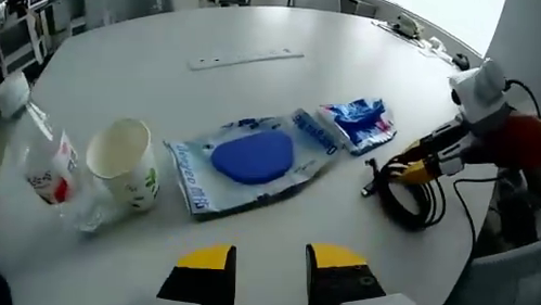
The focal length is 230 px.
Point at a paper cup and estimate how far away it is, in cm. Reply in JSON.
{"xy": [120, 159], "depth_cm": 20.3}
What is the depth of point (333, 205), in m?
0.260
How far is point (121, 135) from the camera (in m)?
0.198
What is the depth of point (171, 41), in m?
0.543
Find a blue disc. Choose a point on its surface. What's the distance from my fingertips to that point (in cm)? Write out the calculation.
Where the fingertips would meet: pixel (267, 234), depth: about 12.4 cm
Blue disc: pixel (260, 157), depth: about 28.4 cm
Ahead = object depth - fingertip depth = 28.4 - 12.4 = 16.0 cm
Right of the fingertips: about -1.1 cm
Down from the fingertips: about -3.6 cm
Straight-line distance = sqrt(ahead^2 + right^2 + down^2) = sqrt(16.0^2 + (-1.1)^2 + (-3.6)^2) = 16.4 cm
